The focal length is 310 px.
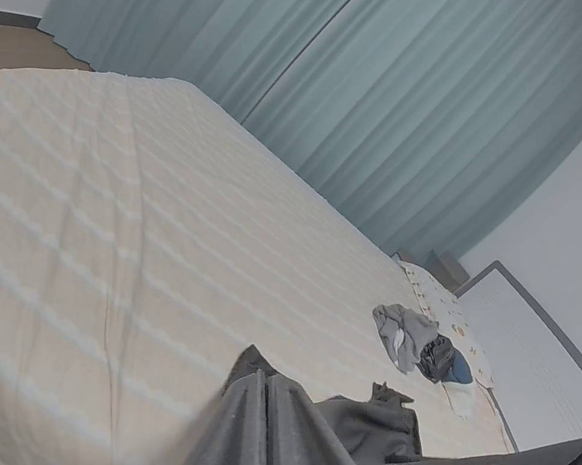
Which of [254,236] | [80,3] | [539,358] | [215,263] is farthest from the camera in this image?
[80,3]

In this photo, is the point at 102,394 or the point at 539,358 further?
the point at 539,358

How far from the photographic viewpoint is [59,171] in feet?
1.308

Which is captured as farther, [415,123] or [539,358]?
[415,123]

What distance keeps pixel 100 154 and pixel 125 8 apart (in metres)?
1.684

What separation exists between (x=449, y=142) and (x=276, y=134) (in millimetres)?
1041

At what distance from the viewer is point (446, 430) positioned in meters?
0.719

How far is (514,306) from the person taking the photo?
1427mm

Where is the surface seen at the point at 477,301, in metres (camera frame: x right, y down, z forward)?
(1.090, 0.403, 1.649)

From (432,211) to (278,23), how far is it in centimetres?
146.4

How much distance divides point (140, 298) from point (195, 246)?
0.579 ft

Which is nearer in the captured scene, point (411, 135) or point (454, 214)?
point (411, 135)

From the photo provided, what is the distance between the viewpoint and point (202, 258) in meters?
0.530

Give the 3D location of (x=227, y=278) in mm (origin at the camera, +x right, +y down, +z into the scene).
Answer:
(-113, 83, 543)

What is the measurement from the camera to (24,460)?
214 millimetres

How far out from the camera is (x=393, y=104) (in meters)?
1.650

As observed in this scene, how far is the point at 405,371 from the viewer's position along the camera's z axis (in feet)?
2.640

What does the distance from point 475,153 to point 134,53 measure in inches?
86.22

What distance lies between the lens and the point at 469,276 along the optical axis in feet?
6.107

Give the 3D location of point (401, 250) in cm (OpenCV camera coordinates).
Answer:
(75.4, 12.4, 206.9)

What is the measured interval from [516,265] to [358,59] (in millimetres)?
1489

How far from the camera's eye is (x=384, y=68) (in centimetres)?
157.0

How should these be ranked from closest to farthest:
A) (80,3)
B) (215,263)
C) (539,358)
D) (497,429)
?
1. (215,263)
2. (497,429)
3. (539,358)
4. (80,3)
